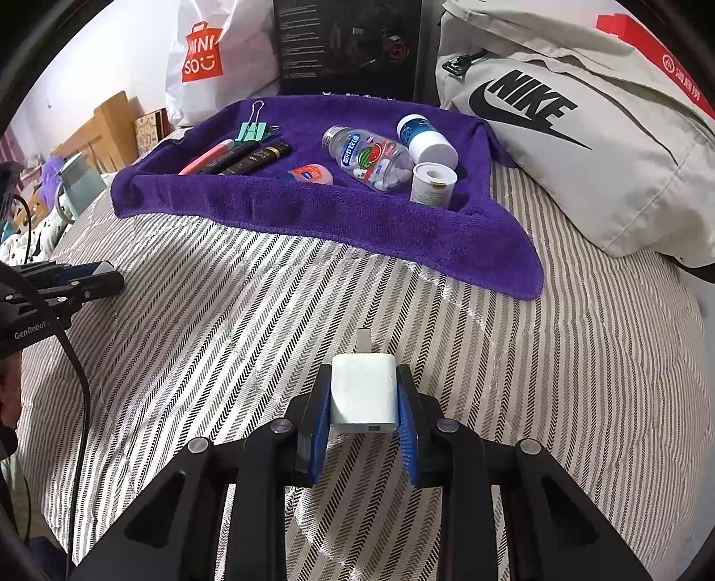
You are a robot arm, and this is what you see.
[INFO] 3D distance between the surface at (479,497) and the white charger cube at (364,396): 6 centimetres
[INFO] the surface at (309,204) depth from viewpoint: 15 centimetres
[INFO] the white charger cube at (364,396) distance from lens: 10 centimetres
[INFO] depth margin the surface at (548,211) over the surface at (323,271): 4 centimetres
